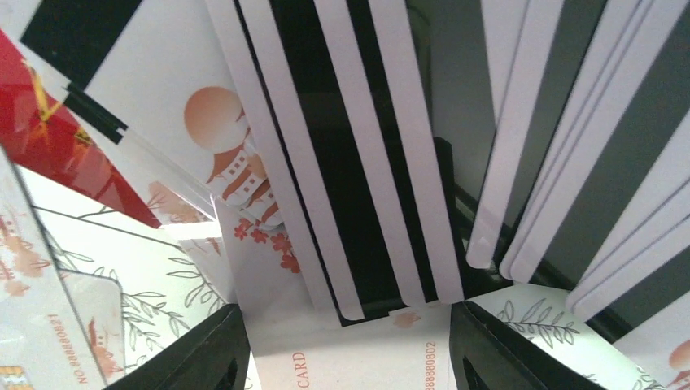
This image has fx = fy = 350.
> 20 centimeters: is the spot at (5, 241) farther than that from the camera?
no
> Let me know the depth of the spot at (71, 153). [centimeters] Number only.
7.8
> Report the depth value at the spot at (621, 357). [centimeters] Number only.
9.8
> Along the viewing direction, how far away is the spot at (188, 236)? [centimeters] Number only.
8.4
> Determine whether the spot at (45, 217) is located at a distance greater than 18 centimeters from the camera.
no
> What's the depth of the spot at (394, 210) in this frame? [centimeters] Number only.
7.6
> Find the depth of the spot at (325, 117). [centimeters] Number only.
6.8
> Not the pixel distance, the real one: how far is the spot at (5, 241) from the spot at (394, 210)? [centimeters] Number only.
9.9
